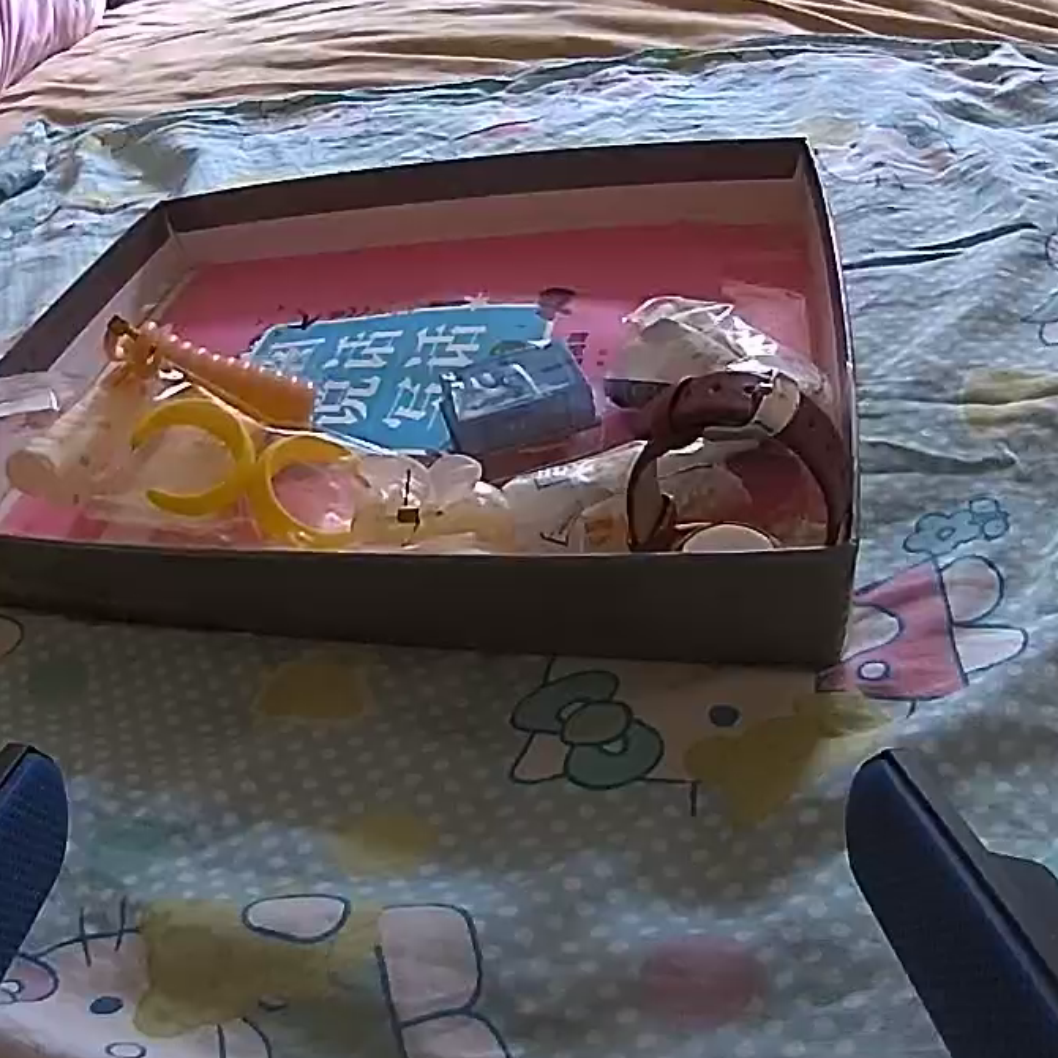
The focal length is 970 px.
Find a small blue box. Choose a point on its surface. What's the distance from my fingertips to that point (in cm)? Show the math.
Where the fingertips would meet: pixel (464, 758), depth ≈ 12.9 cm
Small blue box: pixel (529, 397), depth ≈ 28.1 cm
Ahead = object depth - fingertip depth = 28.1 - 12.9 = 15.2 cm
Right of the fingertips ≈ 2.0 cm
Down from the fingertips ≈ -6.4 cm
Total distance = √(ahead² + right² + down²) = √(15.2² + 2.0² + (-6.4)²) = 16.6 cm
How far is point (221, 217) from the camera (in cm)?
44.5
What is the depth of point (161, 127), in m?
0.67
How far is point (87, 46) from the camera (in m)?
1.19
